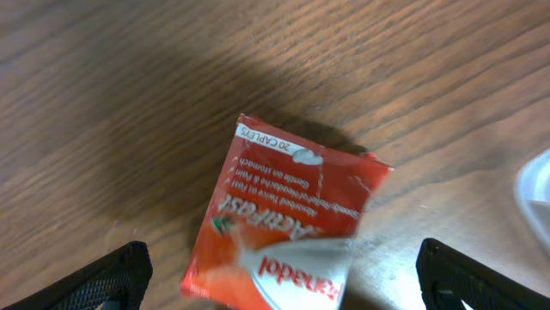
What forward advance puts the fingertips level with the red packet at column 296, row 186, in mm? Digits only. 29
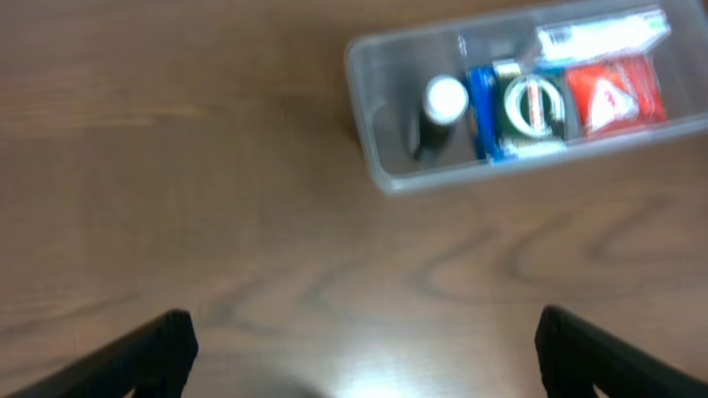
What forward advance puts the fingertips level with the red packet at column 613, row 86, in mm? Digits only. 269
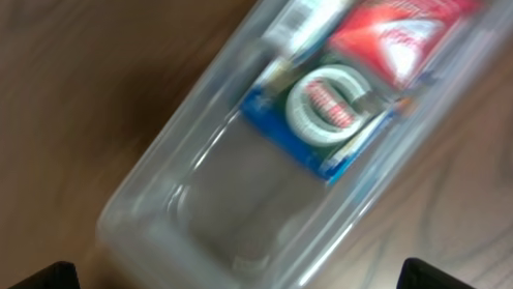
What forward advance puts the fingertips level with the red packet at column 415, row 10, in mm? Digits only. 177
